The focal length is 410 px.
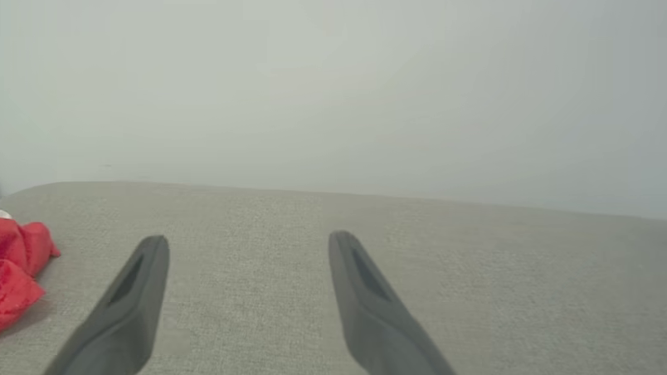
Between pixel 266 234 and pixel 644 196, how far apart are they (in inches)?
25.93

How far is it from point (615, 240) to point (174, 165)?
0.616 m

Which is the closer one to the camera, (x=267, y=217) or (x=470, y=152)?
(x=267, y=217)

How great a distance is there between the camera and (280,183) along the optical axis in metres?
0.701

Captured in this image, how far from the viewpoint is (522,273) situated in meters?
0.360

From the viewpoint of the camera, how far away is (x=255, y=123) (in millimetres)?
659

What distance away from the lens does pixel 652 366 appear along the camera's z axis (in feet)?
0.914

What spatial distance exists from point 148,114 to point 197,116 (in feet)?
0.284

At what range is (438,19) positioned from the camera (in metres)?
0.609

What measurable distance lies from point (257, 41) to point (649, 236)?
1.762ft

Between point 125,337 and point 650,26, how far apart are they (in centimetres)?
76.4

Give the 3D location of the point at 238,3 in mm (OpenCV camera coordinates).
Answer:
(-138, -267, 590)

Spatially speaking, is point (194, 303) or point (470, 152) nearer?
point (194, 303)

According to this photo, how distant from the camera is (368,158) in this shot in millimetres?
686

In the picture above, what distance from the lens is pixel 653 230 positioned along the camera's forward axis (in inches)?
18.81

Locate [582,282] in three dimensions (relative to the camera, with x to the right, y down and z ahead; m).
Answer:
(0.202, 0.078, 0.357)

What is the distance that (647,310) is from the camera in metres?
0.331

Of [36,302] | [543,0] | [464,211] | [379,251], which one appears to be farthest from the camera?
[543,0]

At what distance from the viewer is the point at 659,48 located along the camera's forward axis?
2.074 ft

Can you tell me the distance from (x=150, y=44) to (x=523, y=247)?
572 mm

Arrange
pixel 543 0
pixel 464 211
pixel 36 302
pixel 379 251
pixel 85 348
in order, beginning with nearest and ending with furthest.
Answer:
1. pixel 85 348
2. pixel 36 302
3. pixel 379 251
4. pixel 464 211
5. pixel 543 0

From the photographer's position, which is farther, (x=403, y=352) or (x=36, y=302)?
(x=36, y=302)

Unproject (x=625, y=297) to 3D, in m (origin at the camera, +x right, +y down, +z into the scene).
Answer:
(0.227, 0.087, 0.343)
